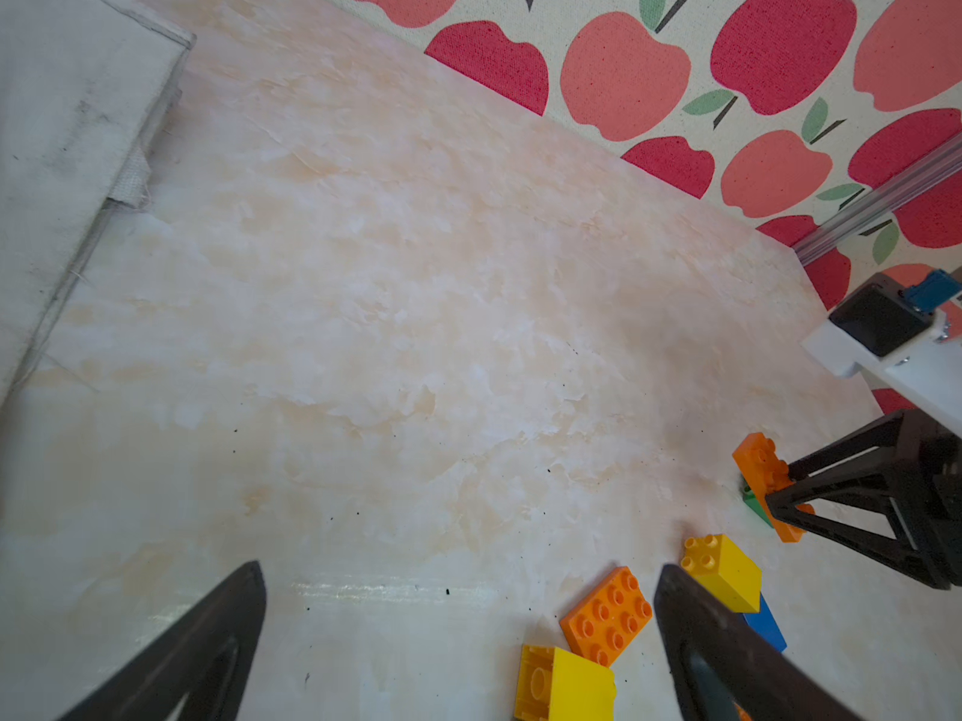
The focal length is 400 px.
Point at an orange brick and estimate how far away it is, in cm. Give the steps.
Pixel: (609, 619)
Endpoints: (587, 596), (630, 641)
Size in the image = √((630 - 587)² + (641 - 596)²) = 62 px
Physical size ≈ 3.7 cm
Distance = focal length × physical size / size in the image = 400 × 3.7 / 62 = 23.9 cm
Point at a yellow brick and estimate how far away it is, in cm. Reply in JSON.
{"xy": [717, 564], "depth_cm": 28.4}
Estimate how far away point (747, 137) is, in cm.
63.6
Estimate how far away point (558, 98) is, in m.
0.578
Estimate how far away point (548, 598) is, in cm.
25.1
